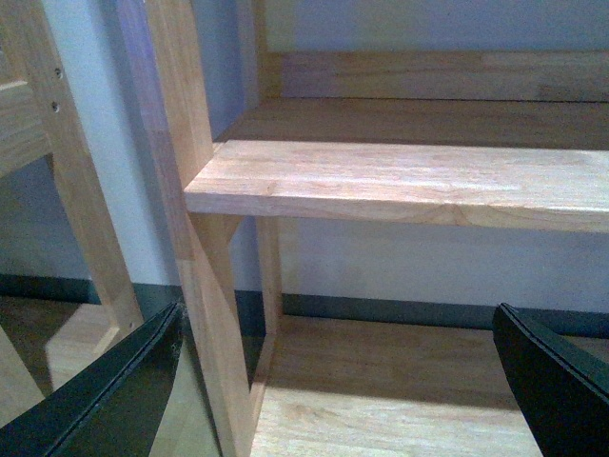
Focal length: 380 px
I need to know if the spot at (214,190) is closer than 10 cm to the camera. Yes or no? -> No
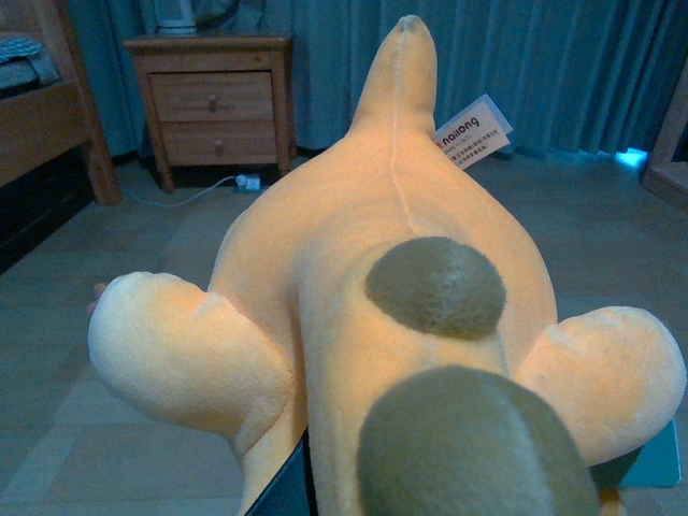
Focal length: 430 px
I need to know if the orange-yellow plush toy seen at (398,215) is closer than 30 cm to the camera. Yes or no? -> Yes
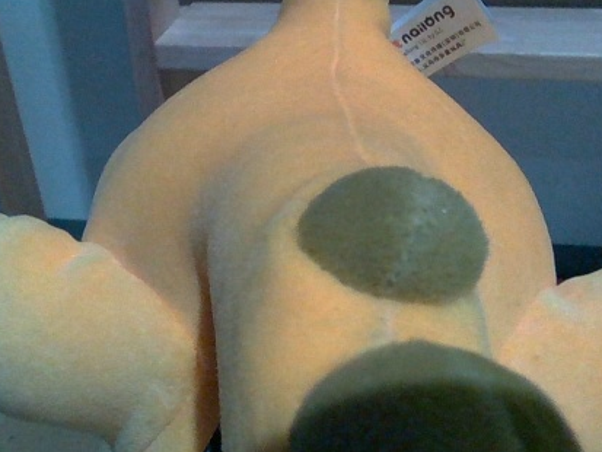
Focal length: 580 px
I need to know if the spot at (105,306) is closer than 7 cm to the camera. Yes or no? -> No
